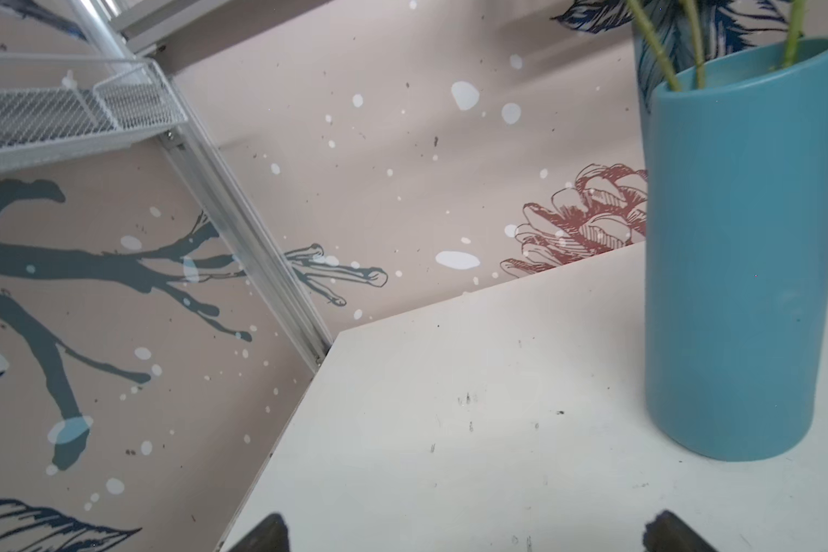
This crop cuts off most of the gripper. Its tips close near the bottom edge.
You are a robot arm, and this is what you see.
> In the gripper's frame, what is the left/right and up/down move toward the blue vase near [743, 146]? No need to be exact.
12cm to the right / 8cm up
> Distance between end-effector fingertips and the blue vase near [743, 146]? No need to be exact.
18cm
